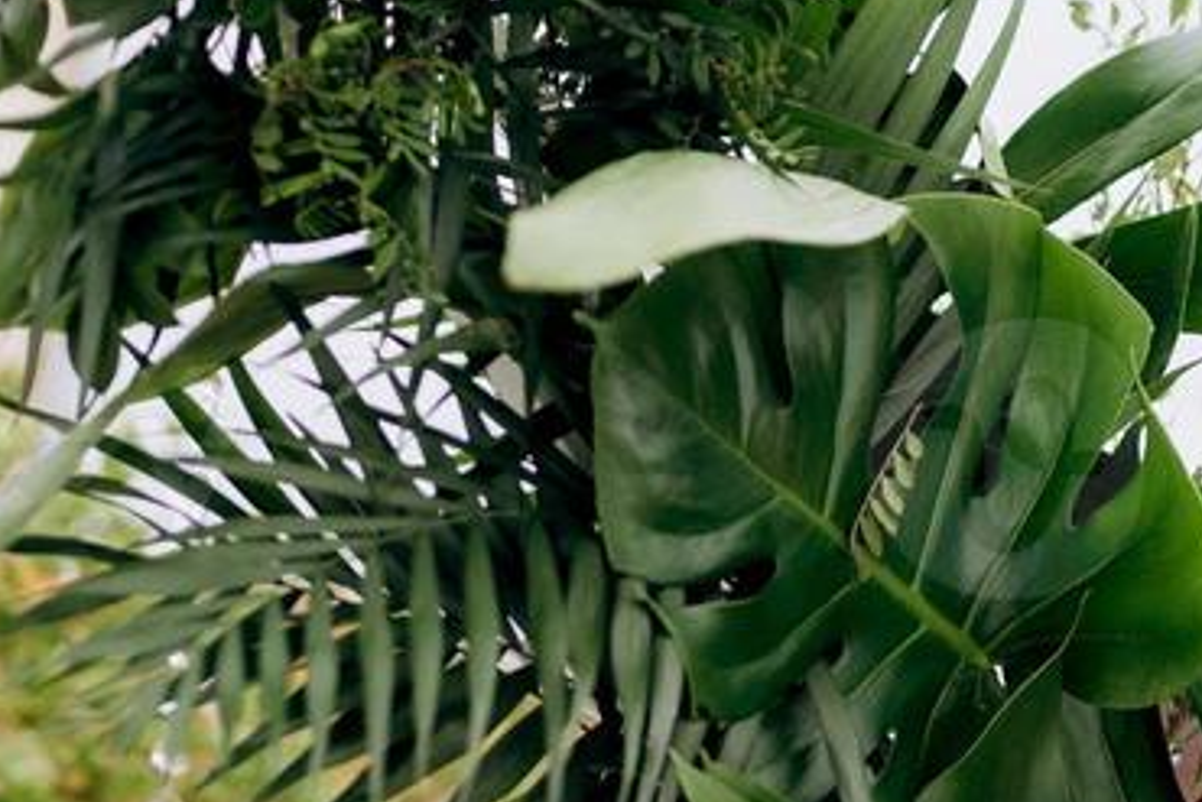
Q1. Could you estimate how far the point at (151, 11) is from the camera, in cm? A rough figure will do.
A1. 169

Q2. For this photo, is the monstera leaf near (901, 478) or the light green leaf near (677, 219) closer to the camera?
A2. light green leaf

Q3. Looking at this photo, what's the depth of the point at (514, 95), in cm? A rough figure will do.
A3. 177

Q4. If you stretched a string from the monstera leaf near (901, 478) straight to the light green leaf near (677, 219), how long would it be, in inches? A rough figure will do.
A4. 14

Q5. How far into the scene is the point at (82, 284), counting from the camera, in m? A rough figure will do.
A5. 1.72

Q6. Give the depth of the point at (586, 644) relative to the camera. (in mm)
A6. 1764

